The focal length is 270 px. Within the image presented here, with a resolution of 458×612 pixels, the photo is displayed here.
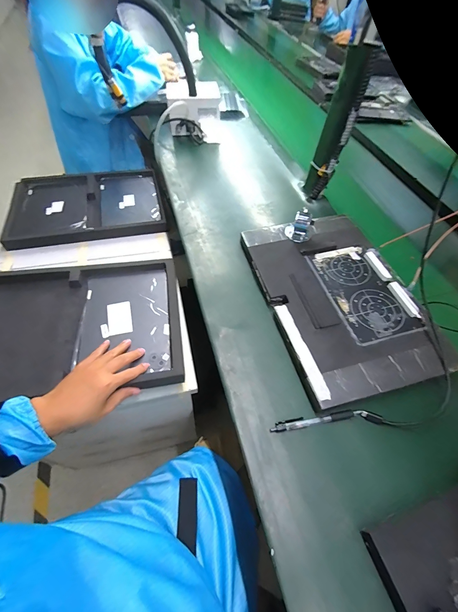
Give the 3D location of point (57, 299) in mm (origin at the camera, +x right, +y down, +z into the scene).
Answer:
(-359, -13, 576)

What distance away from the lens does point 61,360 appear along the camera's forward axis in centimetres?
50.4

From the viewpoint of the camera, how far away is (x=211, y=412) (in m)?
1.029

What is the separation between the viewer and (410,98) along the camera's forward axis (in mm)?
1209

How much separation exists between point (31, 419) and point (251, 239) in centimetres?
47.9

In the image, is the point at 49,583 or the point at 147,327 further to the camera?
the point at 147,327

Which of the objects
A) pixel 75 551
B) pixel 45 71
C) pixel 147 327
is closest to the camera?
pixel 75 551

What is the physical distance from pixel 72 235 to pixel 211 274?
17.19 inches

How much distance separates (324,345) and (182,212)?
1.491ft

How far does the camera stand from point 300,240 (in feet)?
1.935

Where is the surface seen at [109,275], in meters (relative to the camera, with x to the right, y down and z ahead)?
(-0.269, -0.068, 0.618)

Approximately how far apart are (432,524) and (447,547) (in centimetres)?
2.1

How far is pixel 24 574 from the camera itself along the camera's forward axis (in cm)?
22.2

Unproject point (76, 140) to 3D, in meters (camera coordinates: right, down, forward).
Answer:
(-0.559, -0.608, 1.006)

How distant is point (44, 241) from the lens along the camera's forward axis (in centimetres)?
71.6

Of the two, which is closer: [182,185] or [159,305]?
[159,305]

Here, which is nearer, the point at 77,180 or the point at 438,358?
the point at 438,358

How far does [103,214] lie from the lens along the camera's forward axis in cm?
77.9

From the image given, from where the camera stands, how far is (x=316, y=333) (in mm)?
458

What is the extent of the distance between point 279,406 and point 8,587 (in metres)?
0.321

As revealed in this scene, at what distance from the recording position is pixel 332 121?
0.579 m

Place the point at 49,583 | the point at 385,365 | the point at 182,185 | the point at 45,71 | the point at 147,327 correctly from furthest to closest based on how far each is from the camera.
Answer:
the point at 45,71 → the point at 182,185 → the point at 147,327 → the point at 385,365 → the point at 49,583

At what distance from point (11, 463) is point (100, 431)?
11.91 inches
